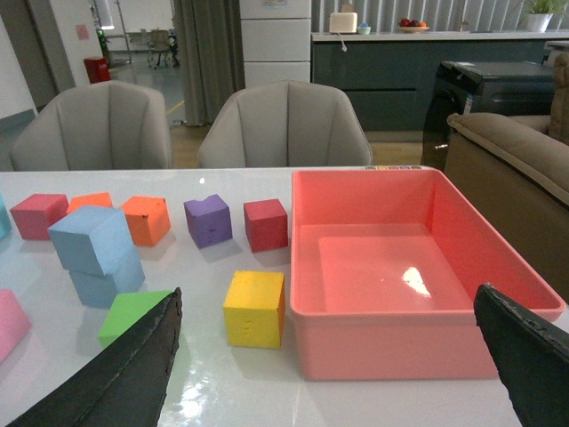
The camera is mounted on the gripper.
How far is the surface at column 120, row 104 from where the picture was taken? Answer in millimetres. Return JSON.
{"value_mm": 1051}
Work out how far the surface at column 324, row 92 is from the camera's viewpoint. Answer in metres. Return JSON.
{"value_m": 1.029}
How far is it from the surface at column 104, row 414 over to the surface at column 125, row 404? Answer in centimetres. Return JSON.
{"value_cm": 0.7}
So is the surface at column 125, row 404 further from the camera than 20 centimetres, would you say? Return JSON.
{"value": false}
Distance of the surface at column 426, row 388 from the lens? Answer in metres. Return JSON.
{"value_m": 0.360}
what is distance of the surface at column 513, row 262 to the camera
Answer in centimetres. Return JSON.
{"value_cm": 38.0}
